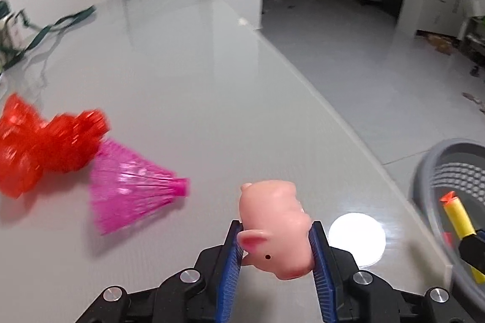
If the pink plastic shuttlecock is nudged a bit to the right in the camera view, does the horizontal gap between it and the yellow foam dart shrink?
yes

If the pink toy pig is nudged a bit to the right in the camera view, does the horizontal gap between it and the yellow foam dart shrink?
yes

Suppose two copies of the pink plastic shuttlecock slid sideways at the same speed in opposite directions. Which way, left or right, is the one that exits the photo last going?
right

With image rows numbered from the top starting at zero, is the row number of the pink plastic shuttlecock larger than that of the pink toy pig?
no

